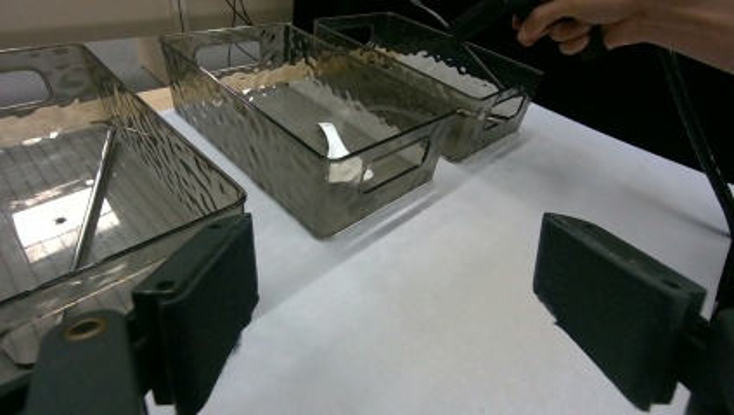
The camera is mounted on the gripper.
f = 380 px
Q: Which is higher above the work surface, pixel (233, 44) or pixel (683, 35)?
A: pixel (683, 35)
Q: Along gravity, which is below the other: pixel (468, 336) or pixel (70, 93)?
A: pixel (468, 336)
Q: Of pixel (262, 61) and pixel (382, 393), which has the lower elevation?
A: pixel (382, 393)
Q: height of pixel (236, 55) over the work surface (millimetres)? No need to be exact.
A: roughly 48 mm
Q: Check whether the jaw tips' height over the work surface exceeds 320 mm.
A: no
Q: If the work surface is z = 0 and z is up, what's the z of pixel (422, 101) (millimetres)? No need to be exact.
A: roughly 70 mm
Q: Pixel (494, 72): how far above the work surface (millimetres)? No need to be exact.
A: roughly 55 mm
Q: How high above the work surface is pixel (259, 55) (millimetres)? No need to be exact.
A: roughly 44 mm
